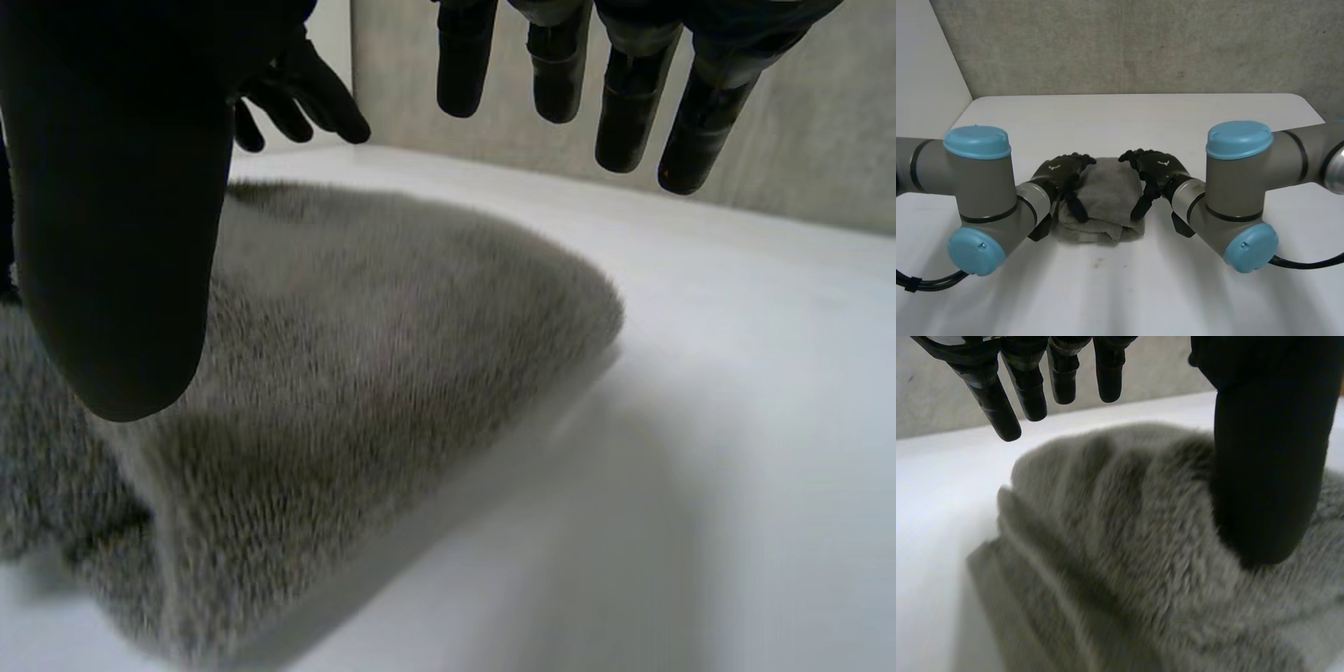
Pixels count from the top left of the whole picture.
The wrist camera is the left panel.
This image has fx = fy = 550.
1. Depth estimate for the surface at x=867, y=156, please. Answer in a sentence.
The range from the camera to the surface at x=867, y=156 is 49.3 centimeters.
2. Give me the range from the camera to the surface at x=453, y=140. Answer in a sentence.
Judging by eye, the surface at x=453, y=140 is 79.0 centimeters from the camera.
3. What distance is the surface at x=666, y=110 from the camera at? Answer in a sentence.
Along the camera's viewing axis, the surface at x=666, y=110 is 59.3 centimeters out.
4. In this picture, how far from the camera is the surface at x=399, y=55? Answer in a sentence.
The surface at x=399, y=55 appears at a camera distance of 81.5 centimeters.
